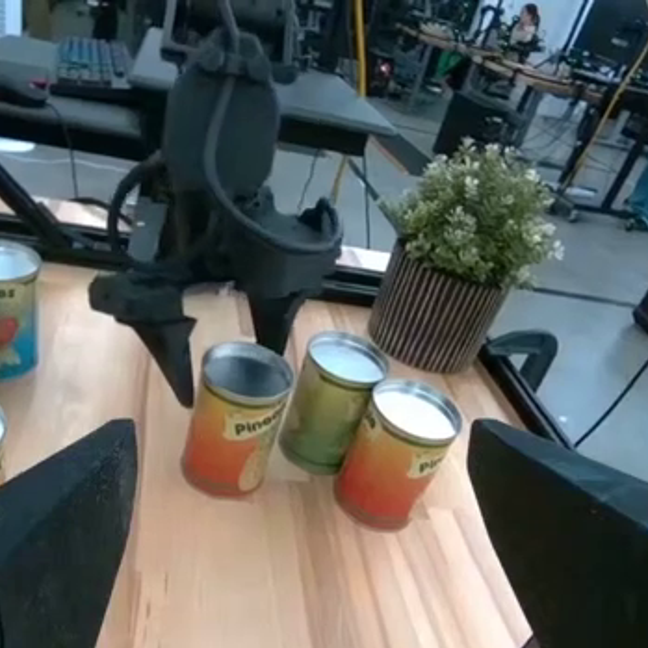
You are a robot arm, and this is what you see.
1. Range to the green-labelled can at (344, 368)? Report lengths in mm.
approx. 461 mm
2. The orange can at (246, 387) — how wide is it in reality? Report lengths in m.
approx. 0.061 m
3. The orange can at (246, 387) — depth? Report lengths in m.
approx. 0.413 m
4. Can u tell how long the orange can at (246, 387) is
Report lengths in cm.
approx. 11.6 cm
